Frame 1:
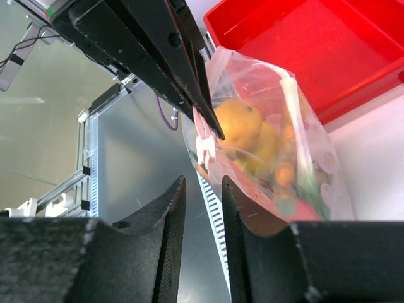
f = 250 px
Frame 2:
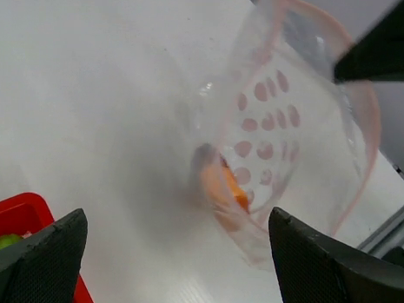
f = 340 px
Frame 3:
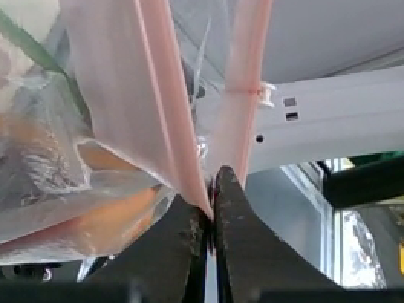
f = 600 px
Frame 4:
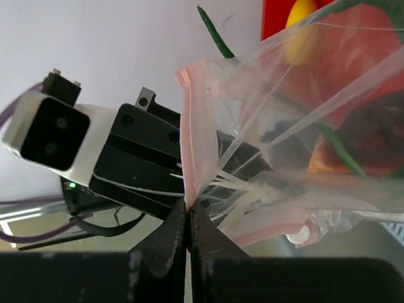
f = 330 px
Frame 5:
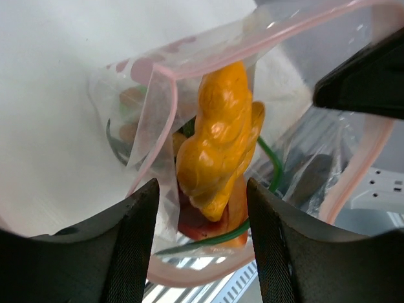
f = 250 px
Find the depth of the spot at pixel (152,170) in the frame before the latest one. 21.4 cm
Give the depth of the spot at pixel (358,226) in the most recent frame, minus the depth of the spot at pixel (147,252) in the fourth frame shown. 52.5 cm
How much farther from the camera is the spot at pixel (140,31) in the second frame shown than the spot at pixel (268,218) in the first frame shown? 56.4 cm
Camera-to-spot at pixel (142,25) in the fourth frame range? 63.9 cm
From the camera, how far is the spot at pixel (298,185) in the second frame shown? 59.1 cm
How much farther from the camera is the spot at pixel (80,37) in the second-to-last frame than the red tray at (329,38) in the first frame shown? 10.4 cm
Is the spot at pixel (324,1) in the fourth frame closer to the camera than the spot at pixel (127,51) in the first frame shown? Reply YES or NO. NO
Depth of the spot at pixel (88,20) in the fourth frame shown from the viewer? 60.2 cm
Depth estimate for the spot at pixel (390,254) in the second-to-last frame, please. 54.4 cm
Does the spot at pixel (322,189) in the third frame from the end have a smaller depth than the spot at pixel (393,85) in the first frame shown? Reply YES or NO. NO
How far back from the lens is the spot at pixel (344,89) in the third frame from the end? 40.3 cm
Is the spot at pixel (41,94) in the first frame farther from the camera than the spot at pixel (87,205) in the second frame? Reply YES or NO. YES
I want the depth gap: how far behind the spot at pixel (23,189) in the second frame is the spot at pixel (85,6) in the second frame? 20.9 cm
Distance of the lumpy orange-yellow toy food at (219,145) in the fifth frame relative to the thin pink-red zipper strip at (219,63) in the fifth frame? 3.8 cm
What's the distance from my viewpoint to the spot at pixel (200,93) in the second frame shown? 62.1 cm
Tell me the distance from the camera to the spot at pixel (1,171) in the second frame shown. 42.9 cm
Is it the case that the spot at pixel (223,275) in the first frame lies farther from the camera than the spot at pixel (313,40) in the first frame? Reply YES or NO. NO
